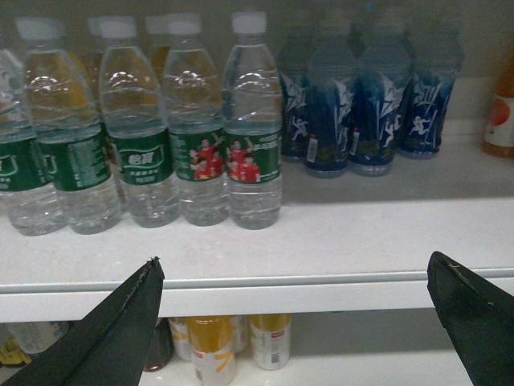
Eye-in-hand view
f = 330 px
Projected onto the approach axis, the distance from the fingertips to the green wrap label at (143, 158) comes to 9.5 inches.
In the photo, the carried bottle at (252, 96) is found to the left of the gripper.
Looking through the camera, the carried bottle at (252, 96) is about 12.2 inches away.
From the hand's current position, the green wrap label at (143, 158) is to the left.
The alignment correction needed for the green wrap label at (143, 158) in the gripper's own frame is 5.3 inches left and 2.5 inches down.
